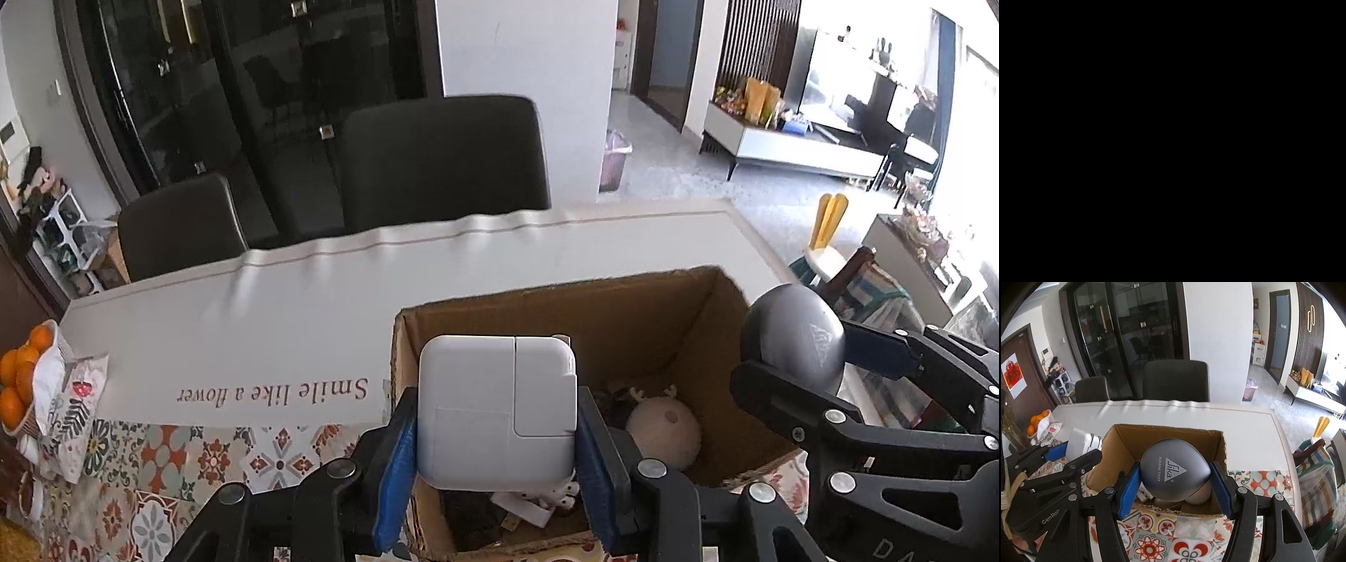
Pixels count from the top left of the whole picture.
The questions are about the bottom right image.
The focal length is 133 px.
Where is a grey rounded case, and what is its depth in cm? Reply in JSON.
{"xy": [1174, 473], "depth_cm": 9.4}
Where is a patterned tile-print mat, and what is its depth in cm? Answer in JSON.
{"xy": [1259, 482], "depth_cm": 29.0}
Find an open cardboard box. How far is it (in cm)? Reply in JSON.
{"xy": [1128, 441], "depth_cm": 30.7}
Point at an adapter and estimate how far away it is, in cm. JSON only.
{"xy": [1080, 443], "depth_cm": 12.4}
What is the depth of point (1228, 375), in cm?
120.6
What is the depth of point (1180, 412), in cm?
50.8
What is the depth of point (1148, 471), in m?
0.097
